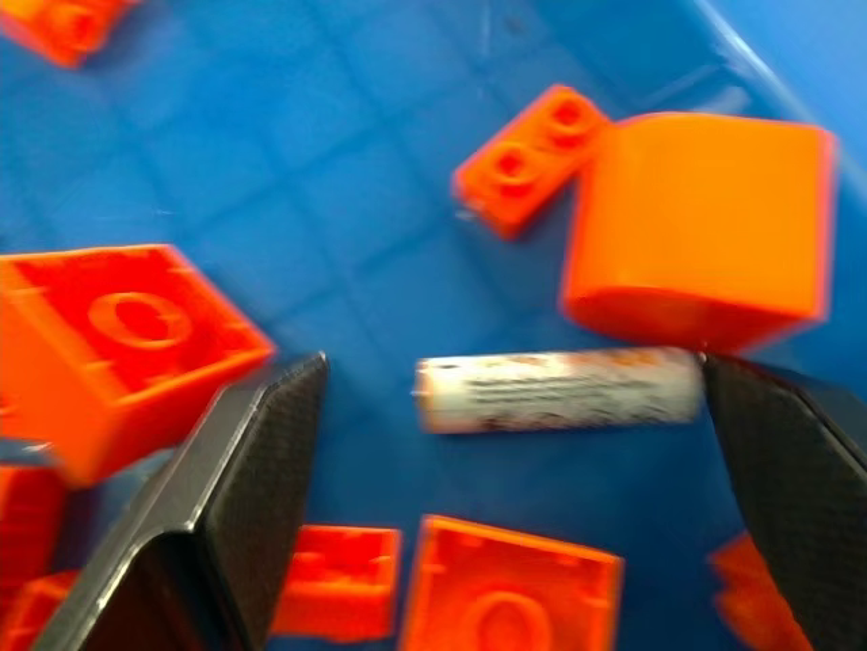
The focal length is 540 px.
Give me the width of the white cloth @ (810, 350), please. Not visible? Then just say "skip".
skip

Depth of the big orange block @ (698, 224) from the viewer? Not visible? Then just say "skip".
The estimated depth of the big orange block @ (698, 224) from the camera is 8.2 centimetres.

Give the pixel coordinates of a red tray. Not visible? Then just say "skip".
skip

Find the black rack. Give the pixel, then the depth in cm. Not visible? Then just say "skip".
skip

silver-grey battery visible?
Yes

